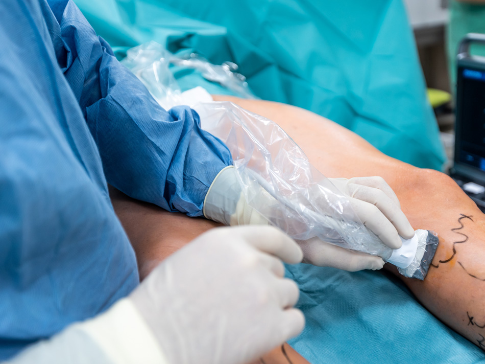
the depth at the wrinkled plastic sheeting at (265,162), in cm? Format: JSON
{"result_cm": 82.5}
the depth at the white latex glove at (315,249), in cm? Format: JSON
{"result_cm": 78.1}
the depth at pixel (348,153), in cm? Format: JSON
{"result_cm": 95.2}
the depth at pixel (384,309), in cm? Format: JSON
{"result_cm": 81.6}
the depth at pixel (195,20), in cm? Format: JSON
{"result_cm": 126.1}
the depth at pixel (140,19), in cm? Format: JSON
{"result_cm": 119.4}
